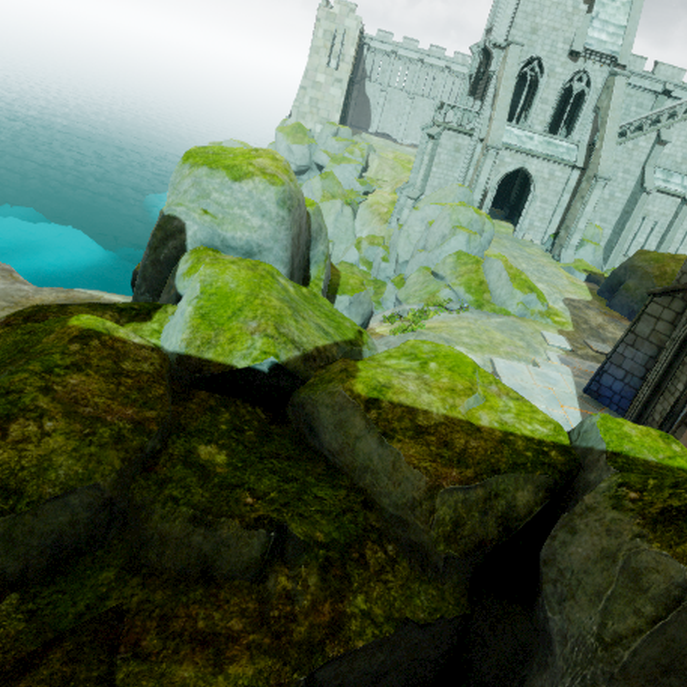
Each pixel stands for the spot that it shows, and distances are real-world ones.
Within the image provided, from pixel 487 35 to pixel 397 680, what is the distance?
3734 cm

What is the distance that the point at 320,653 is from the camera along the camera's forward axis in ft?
11.1

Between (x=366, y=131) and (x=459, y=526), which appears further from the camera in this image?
(x=366, y=131)

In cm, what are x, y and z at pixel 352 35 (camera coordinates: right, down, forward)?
(102, -3316, 4902)

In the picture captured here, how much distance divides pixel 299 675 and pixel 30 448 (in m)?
2.42

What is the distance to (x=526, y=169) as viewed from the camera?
31.7 metres

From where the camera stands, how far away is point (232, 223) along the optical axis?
27.3 ft

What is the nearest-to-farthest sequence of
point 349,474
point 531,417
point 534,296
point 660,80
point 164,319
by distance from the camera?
point 349,474 → point 531,417 → point 164,319 → point 534,296 → point 660,80

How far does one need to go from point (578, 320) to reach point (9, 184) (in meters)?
74.7

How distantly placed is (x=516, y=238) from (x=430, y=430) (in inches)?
1293

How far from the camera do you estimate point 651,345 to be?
42.3 feet

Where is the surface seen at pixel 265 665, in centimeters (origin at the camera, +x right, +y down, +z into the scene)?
(-49, 203, 327)

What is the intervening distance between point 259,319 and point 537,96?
32588 millimetres

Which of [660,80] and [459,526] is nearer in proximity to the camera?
[459,526]

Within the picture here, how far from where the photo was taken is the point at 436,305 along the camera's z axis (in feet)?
65.1

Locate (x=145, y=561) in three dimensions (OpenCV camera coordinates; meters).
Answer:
(-1.49, 1.63, 3.85)

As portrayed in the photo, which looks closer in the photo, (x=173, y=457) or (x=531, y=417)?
(x=173, y=457)

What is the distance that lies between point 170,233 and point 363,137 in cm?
5939

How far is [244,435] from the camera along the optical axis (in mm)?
4695

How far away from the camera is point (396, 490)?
4244 mm

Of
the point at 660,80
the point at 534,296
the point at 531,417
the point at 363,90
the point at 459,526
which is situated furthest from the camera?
the point at 363,90

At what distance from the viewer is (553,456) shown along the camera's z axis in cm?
452

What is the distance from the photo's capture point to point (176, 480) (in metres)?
4.05
